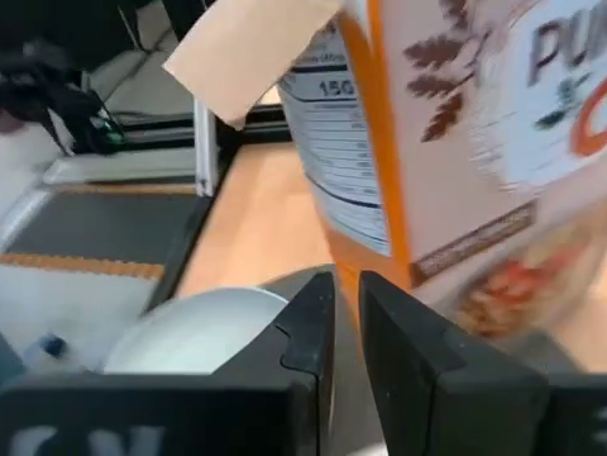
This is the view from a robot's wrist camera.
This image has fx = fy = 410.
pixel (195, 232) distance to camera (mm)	490
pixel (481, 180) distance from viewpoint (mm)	162
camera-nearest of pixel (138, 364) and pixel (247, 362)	pixel (247, 362)
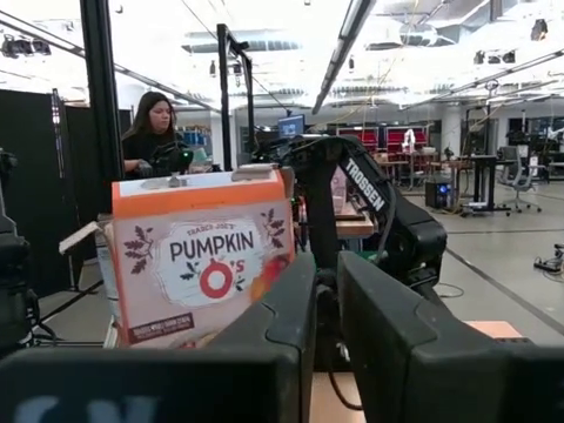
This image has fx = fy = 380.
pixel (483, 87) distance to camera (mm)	5141
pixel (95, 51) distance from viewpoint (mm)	627
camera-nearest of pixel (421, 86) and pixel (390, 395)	pixel (390, 395)
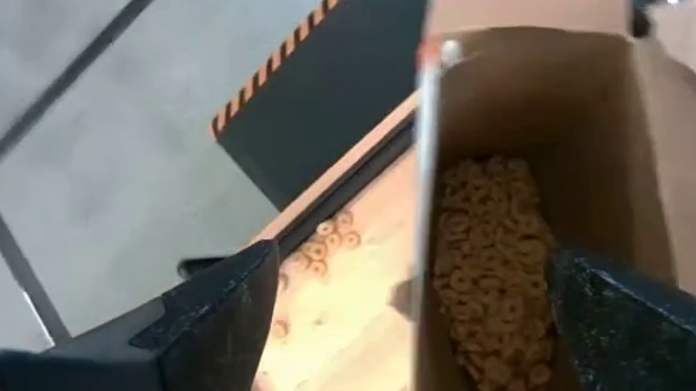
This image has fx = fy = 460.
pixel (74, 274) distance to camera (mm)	1564
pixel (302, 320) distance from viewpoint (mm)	450
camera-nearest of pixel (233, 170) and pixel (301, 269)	pixel (301, 269)
